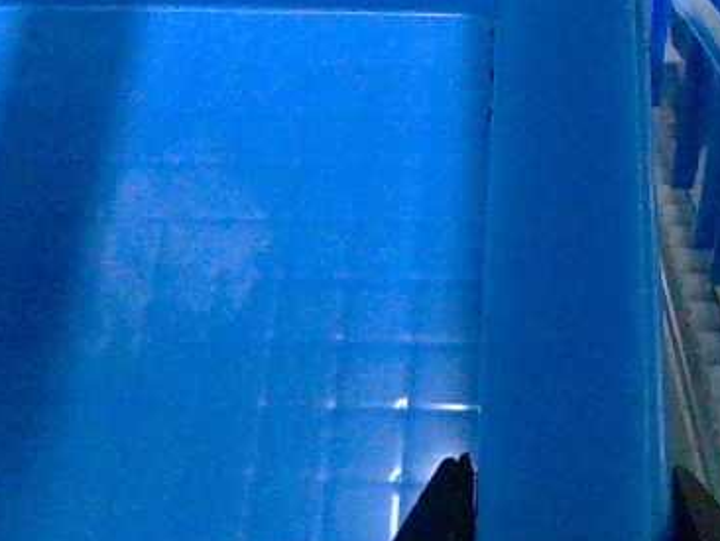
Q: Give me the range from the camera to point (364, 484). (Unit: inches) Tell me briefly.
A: From the lens, point (364, 484) is about 8.9 inches away.
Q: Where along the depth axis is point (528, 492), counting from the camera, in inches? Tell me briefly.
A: The picture puts point (528, 492) at a depth of 2.8 inches.
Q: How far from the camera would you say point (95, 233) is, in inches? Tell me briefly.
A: Along the camera's viewing axis, point (95, 233) is 10.8 inches out.
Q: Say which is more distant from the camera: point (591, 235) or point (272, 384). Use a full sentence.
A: In terms of distance to the camera, between point (591, 235) and point (272, 384) the larger belongs to point (272, 384).
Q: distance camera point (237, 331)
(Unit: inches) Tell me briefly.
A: Point (237, 331) appears at a camera distance of 10.0 inches.
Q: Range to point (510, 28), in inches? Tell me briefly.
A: The camera sees point (510, 28) at a depth of 3.6 inches.
